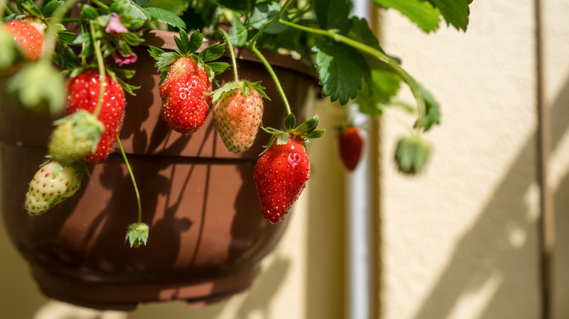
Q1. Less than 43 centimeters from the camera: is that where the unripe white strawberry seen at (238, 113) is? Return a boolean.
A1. true

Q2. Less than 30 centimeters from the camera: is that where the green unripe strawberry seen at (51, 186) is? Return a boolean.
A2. true

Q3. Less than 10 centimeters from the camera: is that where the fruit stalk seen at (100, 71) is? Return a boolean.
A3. false

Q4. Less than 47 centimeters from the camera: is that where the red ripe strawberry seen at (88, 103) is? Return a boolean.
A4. true

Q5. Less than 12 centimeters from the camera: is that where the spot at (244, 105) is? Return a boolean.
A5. false

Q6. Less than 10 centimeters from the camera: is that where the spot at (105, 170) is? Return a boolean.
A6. false

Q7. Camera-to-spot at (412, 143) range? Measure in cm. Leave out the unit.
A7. 34.1

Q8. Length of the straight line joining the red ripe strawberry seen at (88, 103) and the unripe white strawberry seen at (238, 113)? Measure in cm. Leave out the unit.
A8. 6.9

